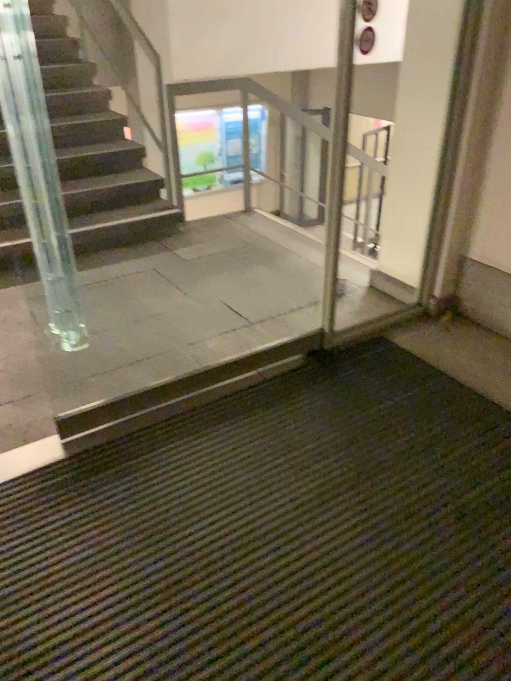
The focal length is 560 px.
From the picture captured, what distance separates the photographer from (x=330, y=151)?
224 centimetres

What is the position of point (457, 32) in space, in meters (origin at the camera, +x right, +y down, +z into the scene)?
(0.85, -1.26, 2.36)

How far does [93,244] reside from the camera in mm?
3785

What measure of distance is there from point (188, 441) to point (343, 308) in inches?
46.6

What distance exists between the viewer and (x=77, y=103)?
4227mm

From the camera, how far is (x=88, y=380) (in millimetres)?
2506

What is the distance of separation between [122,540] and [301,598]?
57cm

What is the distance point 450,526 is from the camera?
1785mm

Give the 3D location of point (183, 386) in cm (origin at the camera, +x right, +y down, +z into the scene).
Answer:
(-30, 22, 240)

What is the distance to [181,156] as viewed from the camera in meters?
3.95

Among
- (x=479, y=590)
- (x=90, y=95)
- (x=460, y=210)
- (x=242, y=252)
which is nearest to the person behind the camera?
(x=479, y=590)

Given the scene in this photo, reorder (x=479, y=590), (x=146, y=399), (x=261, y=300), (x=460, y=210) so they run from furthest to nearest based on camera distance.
(x=261, y=300) > (x=460, y=210) > (x=146, y=399) > (x=479, y=590)

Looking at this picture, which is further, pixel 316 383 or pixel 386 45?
pixel 386 45

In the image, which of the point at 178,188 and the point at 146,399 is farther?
the point at 178,188

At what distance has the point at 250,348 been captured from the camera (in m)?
2.68

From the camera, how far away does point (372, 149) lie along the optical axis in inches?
124

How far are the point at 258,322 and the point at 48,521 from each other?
4.76ft

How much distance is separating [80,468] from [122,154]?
283 centimetres

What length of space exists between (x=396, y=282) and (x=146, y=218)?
188 centimetres

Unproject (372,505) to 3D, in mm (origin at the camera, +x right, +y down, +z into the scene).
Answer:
(388, 566, 1854)

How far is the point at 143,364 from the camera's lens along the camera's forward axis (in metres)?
2.64

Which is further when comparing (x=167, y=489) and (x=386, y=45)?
(x=386, y=45)

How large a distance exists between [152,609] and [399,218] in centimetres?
222
